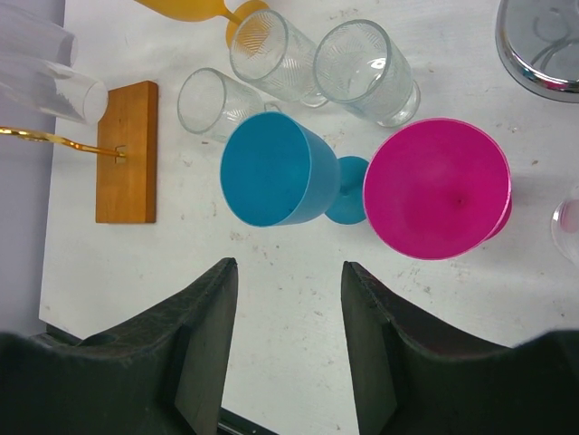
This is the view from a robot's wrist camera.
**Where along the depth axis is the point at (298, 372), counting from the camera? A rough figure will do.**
It's roughly 0.46 meters from the lens.

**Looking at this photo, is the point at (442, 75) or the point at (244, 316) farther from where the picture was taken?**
The point at (244, 316), it's more distant.

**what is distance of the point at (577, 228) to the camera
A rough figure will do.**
About 0.32 meters.

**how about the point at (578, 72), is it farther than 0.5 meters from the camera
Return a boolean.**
False

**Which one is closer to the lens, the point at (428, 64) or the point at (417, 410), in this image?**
It's the point at (417, 410).

